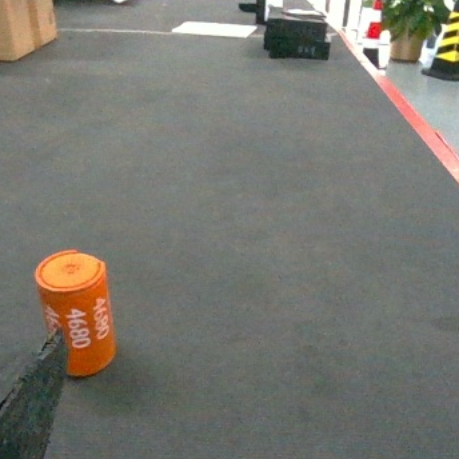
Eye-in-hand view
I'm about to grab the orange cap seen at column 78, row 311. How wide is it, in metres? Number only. 0.043
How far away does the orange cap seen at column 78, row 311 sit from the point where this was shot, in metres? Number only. 0.349
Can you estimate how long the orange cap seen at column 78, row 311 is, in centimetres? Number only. 9.0
